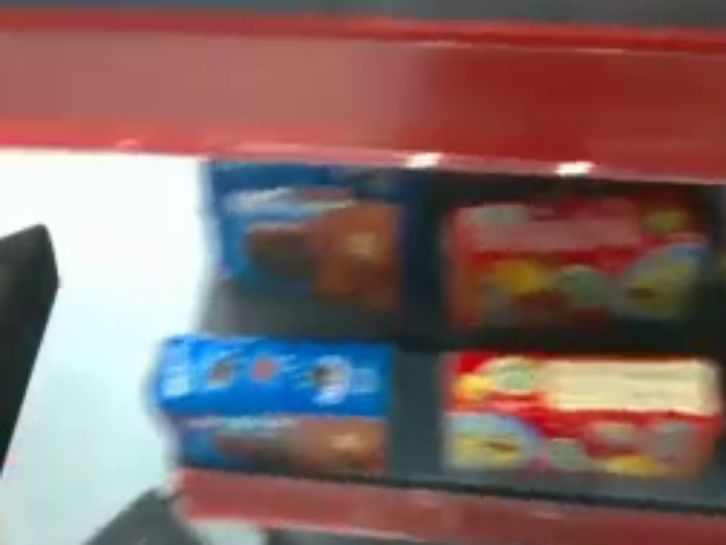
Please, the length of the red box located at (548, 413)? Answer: about 15.5 centimeters
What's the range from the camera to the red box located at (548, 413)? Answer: about 53.7 centimeters
